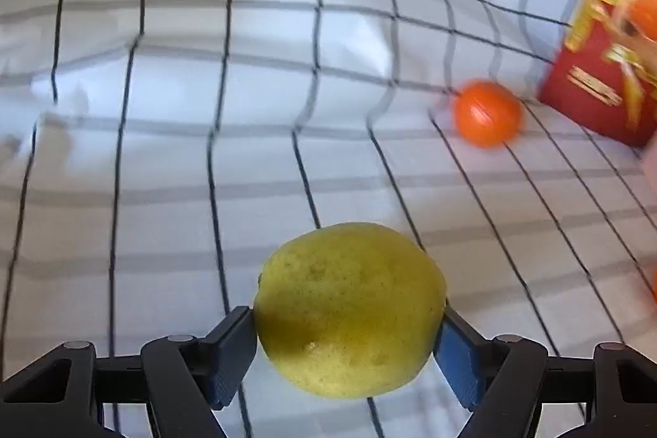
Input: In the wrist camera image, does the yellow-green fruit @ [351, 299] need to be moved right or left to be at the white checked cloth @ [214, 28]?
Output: Left
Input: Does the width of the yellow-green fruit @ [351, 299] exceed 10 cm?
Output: Nope
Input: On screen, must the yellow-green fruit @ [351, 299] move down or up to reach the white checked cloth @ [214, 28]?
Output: Up
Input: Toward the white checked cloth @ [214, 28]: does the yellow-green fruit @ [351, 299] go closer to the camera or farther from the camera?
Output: Farther
